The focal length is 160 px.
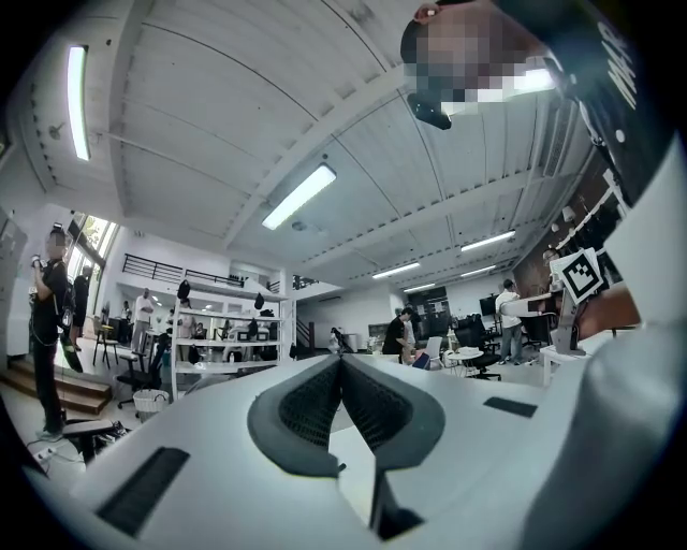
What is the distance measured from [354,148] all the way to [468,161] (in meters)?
1.461

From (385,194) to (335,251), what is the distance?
5.464 feet

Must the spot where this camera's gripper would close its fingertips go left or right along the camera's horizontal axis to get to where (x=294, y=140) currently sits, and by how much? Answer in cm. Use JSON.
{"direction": "left", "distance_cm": 44.6}

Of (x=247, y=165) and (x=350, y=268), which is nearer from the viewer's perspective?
(x=247, y=165)

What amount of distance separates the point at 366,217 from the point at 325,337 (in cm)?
471.9

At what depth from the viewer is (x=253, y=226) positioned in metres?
2.521

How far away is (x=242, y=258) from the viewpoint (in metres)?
3.038

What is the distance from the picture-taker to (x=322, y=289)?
557.7cm

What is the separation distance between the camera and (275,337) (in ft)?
10.507

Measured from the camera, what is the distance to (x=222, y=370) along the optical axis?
5.719 ft

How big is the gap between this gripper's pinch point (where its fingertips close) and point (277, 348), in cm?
361.2

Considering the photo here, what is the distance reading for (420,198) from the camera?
7.030 ft

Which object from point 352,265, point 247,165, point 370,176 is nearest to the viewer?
point 247,165

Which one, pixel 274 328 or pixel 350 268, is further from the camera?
pixel 350 268

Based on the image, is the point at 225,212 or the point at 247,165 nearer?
the point at 247,165

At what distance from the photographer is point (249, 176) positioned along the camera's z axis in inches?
63.33

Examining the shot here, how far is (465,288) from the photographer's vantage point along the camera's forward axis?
17.327 ft

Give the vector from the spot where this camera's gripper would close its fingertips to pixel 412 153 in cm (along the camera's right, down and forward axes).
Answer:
(80.9, -142.5, 134.6)

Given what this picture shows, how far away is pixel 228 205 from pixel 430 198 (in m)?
3.026

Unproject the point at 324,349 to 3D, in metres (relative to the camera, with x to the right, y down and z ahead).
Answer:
(-0.546, 2.768, 5.761)

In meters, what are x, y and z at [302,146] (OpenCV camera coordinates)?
(-0.350, -1.226, 1.271)

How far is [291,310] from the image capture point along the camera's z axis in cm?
322.3

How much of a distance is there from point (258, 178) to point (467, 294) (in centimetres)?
707.7

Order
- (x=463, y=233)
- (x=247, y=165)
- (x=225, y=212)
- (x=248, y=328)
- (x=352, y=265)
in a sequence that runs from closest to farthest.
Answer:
(x=247, y=165)
(x=225, y=212)
(x=248, y=328)
(x=463, y=233)
(x=352, y=265)

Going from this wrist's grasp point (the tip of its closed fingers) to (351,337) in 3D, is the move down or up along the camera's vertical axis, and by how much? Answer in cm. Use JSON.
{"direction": "down", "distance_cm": 212.2}

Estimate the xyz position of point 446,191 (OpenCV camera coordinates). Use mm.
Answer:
(1582, -1253, 1987)

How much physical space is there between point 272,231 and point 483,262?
650.5cm
